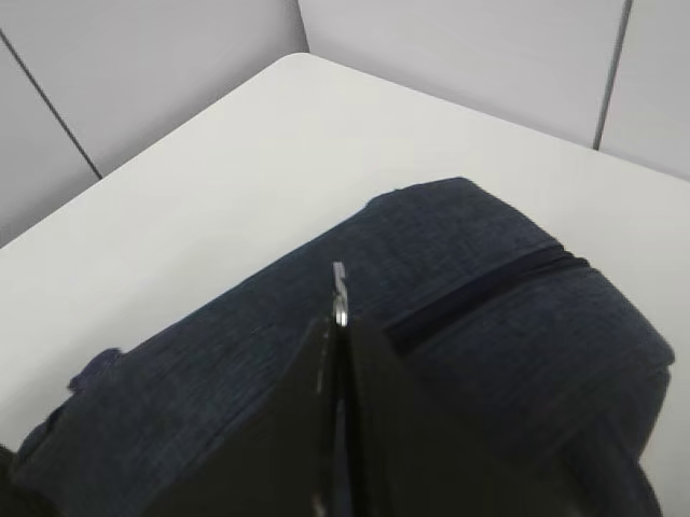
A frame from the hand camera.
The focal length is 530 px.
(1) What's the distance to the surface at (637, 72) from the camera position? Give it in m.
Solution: Approximately 0.415 metres
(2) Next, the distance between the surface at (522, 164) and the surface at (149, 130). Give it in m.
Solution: Approximately 0.440 metres
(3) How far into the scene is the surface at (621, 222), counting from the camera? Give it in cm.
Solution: Approximately 42.7 centimetres
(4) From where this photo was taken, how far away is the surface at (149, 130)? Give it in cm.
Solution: Approximately 65.2 centimetres
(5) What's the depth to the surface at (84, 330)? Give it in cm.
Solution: Approximately 46.1 centimetres
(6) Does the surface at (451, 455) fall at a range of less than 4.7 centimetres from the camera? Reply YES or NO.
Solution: NO
